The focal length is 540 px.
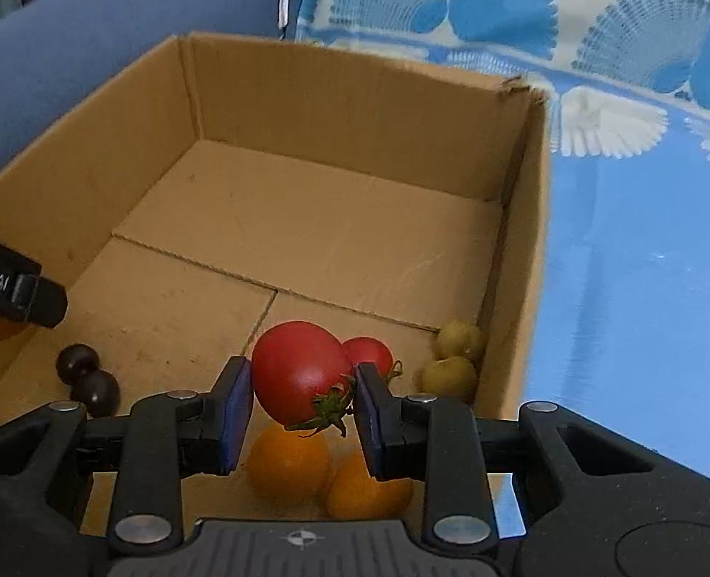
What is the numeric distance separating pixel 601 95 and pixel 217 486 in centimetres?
53.8

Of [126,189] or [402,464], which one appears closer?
[402,464]

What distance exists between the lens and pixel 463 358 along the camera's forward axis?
287 mm

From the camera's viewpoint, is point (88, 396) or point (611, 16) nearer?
point (88, 396)

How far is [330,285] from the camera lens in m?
0.340

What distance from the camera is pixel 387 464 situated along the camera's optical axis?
99 millimetres

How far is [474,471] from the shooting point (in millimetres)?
75

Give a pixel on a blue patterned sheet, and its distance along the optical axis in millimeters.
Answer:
(707, 304), 356 millimeters

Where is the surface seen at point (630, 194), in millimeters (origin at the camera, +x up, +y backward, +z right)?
(78, -435, 248)

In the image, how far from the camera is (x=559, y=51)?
1.750 feet

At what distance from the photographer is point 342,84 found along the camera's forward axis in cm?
36.3

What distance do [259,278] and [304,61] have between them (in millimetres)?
157

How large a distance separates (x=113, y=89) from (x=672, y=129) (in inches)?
21.17

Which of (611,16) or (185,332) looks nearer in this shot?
(185,332)

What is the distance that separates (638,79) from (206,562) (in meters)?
0.634

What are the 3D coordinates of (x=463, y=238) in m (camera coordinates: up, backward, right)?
(0.033, -0.367, 0.074)

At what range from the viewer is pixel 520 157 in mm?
355

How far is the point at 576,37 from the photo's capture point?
51.7cm

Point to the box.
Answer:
(518, 223)

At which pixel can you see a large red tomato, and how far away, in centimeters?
(298, 371), 12.8 centimeters
